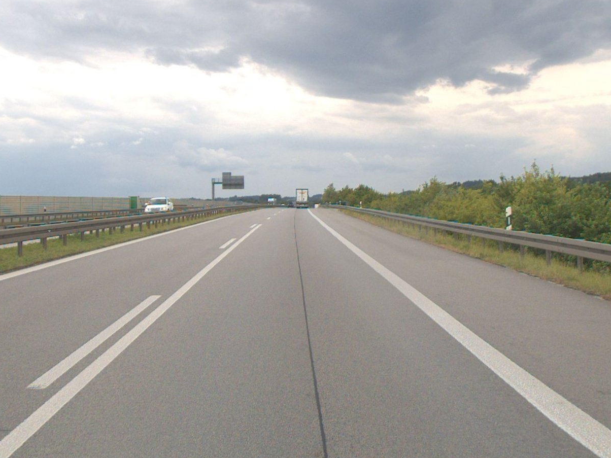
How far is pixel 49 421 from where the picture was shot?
564 cm

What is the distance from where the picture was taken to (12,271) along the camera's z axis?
652 inches

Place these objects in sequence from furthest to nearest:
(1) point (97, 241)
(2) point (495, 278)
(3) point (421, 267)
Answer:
(1) point (97, 241) > (3) point (421, 267) > (2) point (495, 278)

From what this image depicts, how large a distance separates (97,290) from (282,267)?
5531mm

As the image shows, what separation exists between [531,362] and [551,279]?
8.05 meters

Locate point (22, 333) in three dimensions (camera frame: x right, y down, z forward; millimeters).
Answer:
(-3137, 1105, 9099)

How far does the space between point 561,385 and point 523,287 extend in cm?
768

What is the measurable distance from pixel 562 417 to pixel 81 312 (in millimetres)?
6862

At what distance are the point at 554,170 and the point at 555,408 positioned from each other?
2576cm

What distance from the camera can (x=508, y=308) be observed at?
11.7 metres

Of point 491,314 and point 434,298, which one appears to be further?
point 434,298

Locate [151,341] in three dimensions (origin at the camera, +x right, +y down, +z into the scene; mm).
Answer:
(-1642, 1144, 8770)

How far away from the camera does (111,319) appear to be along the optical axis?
10.3 meters

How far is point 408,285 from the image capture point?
14.5m

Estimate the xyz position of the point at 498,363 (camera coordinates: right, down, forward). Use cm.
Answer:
(182, 121, 778)

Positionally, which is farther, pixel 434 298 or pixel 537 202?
pixel 537 202

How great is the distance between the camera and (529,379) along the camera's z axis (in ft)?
23.4

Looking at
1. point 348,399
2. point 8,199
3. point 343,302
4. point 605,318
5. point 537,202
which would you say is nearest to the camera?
point 348,399

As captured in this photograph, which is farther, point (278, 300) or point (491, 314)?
point (278, 300)

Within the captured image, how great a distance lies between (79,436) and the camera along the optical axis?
530 centimetres

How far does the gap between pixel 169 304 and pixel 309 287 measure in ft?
10.4

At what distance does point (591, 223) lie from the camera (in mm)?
26602

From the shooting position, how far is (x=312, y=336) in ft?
30.1
